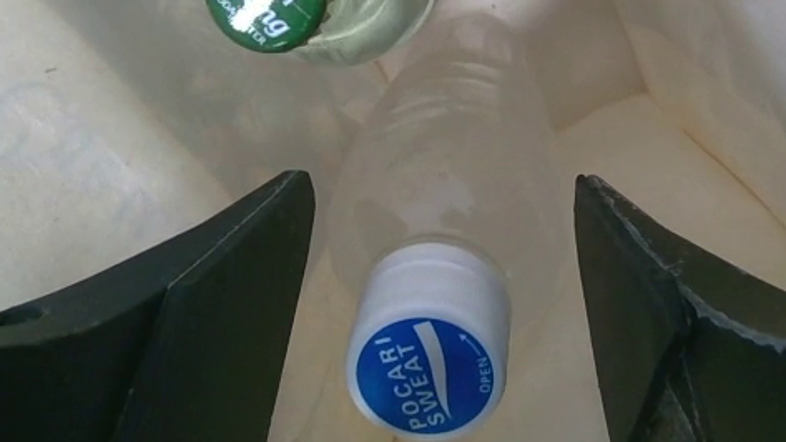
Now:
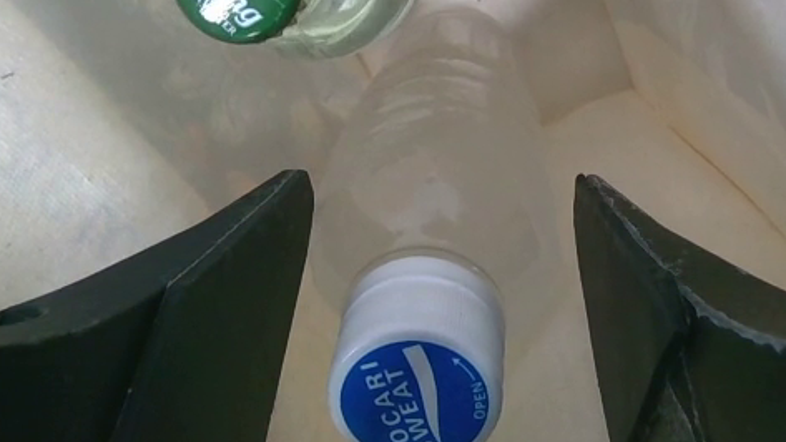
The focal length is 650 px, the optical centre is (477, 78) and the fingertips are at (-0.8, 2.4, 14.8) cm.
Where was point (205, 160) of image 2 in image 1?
[228, 155]
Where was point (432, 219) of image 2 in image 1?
[443, 211]
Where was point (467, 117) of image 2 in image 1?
[479, 116]
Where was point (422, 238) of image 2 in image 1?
[434, 227]
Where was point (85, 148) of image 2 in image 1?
[122, 137]
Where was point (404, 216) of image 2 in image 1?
[417, 207]
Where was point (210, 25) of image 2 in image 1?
[240, 35]
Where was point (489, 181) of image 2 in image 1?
[502, 181]
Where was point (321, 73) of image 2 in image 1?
[341, 79]
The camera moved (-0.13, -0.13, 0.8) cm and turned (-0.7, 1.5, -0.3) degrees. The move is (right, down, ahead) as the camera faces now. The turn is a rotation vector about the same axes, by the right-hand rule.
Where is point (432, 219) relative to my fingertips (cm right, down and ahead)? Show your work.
Match in image 1: (443, 211)
Lens distortion: small, but the parallax is too slight for a reliable depth
Depth ≈ 13.6 cm
Right of the camera = (x − centre x) × depth ÷ focal length = (432 − 477) × 13.6 ÷ 650 = -0.9 cm
Down from the camera = (y − centre y) × depth ÷ focal length = (219 − 78) × 13.6 ÷ 650 = 3.0 cm
Offset = (right, down, depth) − fingertips = (-0.9, 3.0, 13.6) − (-0.8, 2.4, 14.8) = (-0.1, 0.6, -1.2) cm
If I closed now, would that point be between the fingertips? yes
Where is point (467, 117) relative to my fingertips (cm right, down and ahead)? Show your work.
Match in image 1: (479, 116)
Lens distortion: small
Without the rotation = (479, 116) rotated by (0.7, -1.5, 0.3) degrees = (462, 108)
Parallax in y = 108 − 117 = -9 px, too small to triangulate
Depth ≈ 17.6 cm
Right of the camera = (x − centre x) × depth ÷ focal length = (467 − 477) × 17.6 ÷ 650 = -0.3 cm
Down from the camera = (y − centre y) × depth ÷ focal length = (117 − 78) × 17.6 ÷ 650 = 1.1 cm
Offset = (right, down, depth) − fingertips = (-0.3, 1.1, 17.6) − (-0.8, 2.4, 14.8) = (0.5, -1.3, 2.8) cm
If I closed now, would that point be between the fingertips? no
